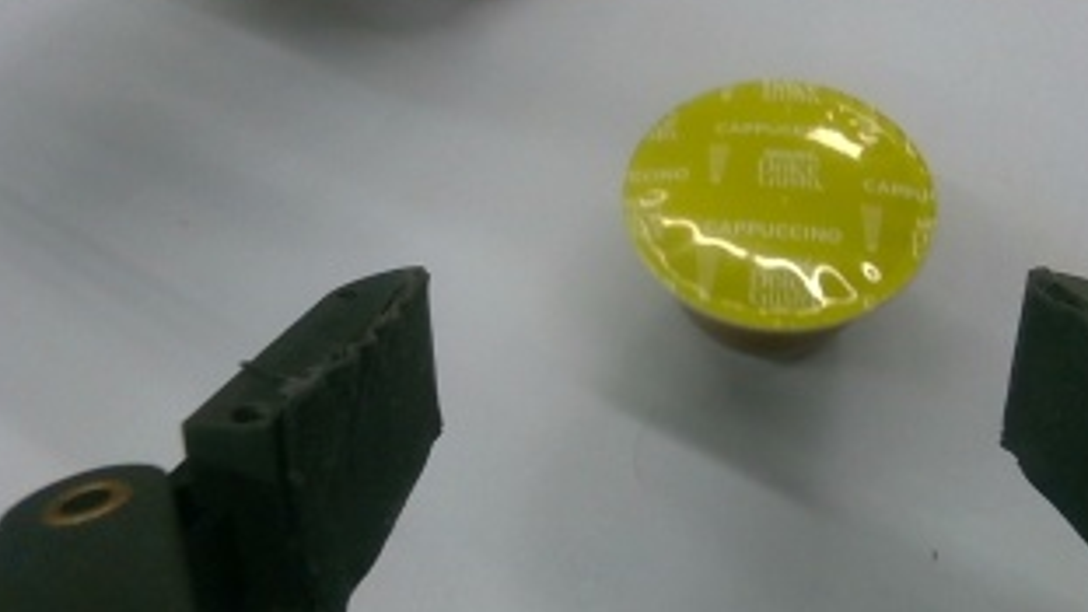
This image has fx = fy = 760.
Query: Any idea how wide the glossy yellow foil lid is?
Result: 5.3cm
